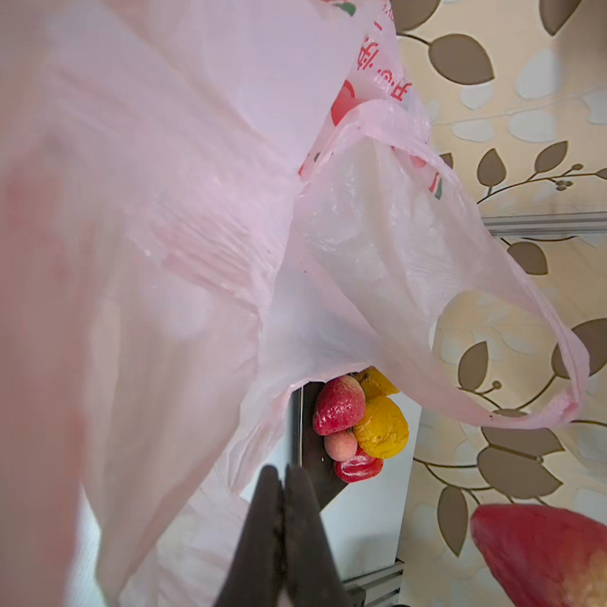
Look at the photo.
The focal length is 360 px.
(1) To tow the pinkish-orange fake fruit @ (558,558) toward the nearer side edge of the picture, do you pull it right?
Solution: yes
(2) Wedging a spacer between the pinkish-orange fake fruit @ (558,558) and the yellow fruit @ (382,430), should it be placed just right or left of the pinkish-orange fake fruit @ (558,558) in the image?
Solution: left
